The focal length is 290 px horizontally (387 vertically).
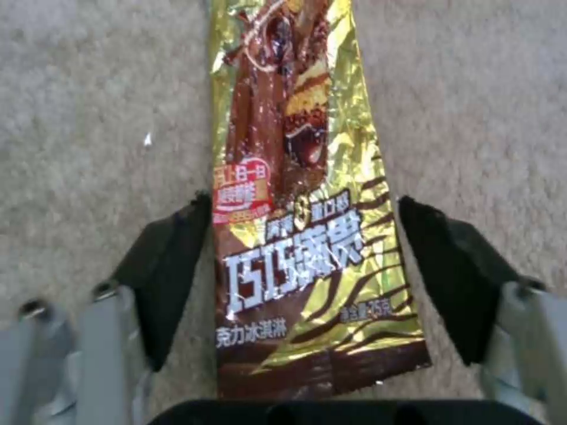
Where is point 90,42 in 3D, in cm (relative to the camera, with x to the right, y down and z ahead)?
(-9.2, -6.2, 13.6)

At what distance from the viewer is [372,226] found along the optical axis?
0.12m

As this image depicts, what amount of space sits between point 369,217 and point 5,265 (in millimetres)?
145

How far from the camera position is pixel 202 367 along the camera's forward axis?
113mm

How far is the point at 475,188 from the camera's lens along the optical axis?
6.23 inches

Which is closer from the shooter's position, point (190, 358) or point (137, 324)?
point (137, 324)

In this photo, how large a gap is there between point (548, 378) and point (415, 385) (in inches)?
2.67

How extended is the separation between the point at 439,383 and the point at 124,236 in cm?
14.6

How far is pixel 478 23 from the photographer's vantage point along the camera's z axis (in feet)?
0.62

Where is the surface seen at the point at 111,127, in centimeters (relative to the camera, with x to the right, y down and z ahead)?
(-7.8, -2.9, 12.9)

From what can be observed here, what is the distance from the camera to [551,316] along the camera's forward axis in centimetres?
6.8

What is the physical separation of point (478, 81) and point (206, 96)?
6.46 inches

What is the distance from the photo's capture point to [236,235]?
4.78 inches

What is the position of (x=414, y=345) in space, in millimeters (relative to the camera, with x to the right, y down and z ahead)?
(51, 39, 113)

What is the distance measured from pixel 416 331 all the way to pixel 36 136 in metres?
0.17

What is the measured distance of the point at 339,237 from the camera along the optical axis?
12.4 cm

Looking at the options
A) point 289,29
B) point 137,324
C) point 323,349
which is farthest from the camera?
point 289,29

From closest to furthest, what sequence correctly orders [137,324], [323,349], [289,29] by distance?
[137,324], [323,349], [289,29]

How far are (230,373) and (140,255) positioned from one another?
48 millimetres

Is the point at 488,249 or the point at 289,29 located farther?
the point at 289,29

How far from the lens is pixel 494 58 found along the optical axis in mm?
185

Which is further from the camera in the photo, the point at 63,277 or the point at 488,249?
the point at 63,277

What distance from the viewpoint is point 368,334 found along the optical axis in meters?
0.11
